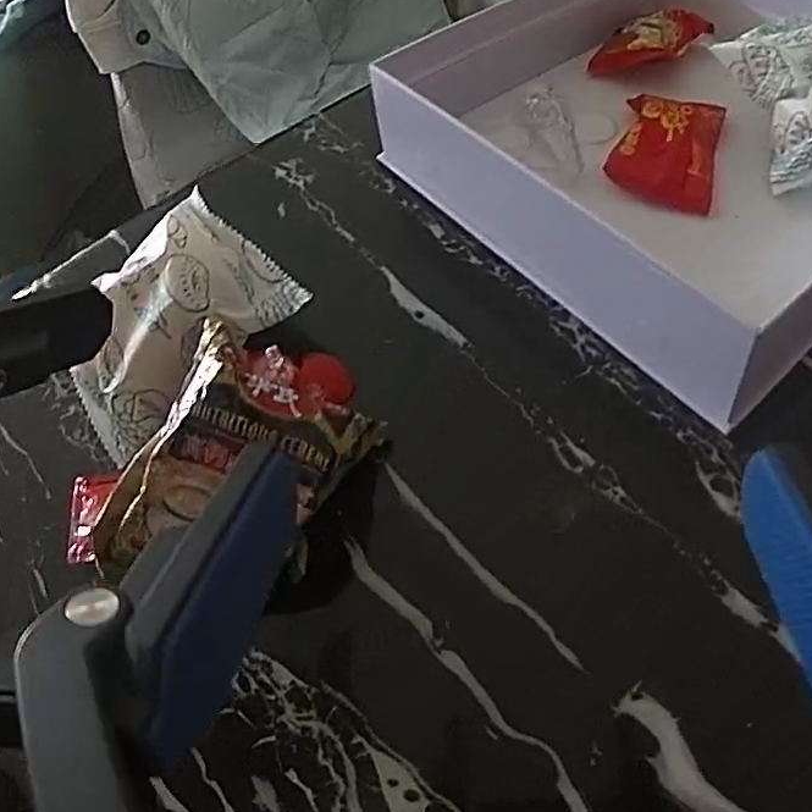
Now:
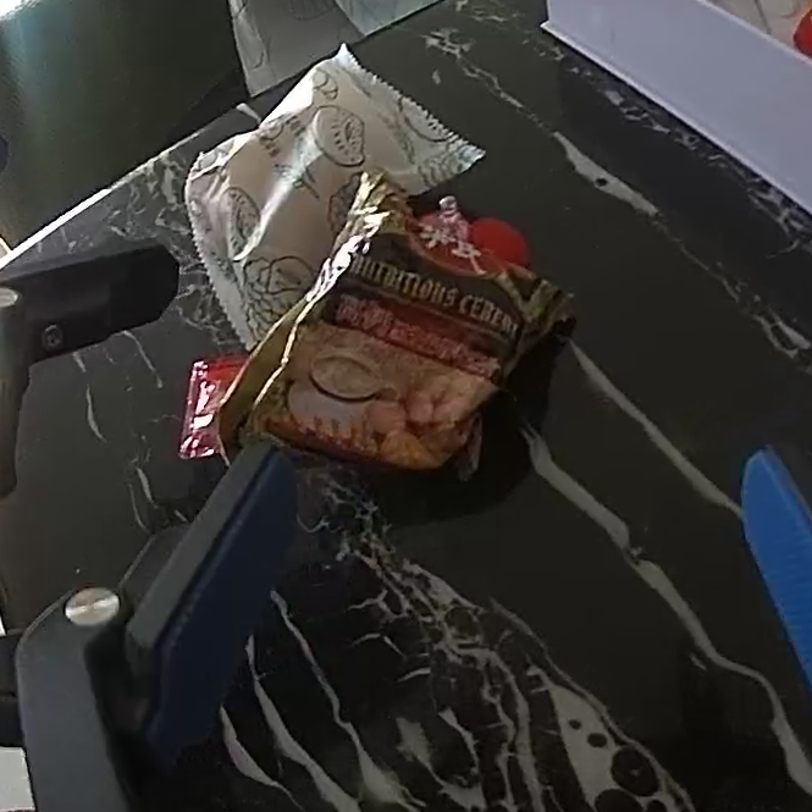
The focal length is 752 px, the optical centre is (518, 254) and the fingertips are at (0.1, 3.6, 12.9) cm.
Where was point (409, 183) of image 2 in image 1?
[247, 325]
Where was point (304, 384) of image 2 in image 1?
[159, 508]
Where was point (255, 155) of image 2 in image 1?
[119, 297]
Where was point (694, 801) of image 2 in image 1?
out of view
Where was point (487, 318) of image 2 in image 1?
[303, 454]
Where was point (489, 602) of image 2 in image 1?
[319, 683]
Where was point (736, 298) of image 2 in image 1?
[531, 421]
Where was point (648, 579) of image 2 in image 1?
[449, 665]
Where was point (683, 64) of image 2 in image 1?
[490, 205]
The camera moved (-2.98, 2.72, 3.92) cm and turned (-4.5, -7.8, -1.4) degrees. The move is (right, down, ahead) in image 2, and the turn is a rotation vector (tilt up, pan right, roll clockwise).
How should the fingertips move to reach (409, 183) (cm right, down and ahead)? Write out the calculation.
Match in image 1: (247, 325)
Lens distortion: small
With the camera's turn undone = (247, 325) rotated by (4.5, 7.8, 1.4) degrees = (358, 259)
Shift in y = 259 - 183 = 76 px
Pixels from centre = 259 - 254 = 5 px
Depth = (focal length × move down - pixels from centre × move ahead) / shift = (752 × 2.72 - 5 × 3.92) / 76 = (2045.44 - 19.6) / 76 = 2025.84 / 76 = 26.7 cm
Right of the camera = (x - centre x) × depth / focal length = (409 - 518) × 26.7 / 752 = -3.9 cm
Down from the camera = (y - centre y) × depth / focal length = (183 - 254) × 26.7 / 752 = -2.5 cm
Offset = (right, down, depth) - fingertips = (-3.9, -2.5, 26.7) - (0.1, 3.6, 12.9) = (-4.0, -6.1, 13.8) cm
Between the fingers? no
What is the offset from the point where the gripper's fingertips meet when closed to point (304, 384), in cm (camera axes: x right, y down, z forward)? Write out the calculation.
Match in image 1: (159, 508)
Lens distortion: too large to triangulate
Depth by eye ≈ 19.2 cm
Right of the camera ≈ -5.7 cm
Down from the camera ≈ 3.4 cm
Offset = (right, down, depth) - fingertips = (-5.7, 3.4, 19.2) - (0.1, 3.6, 12.9) = (-5.8, -0.2, 6.3) cm
Between the fingers? no
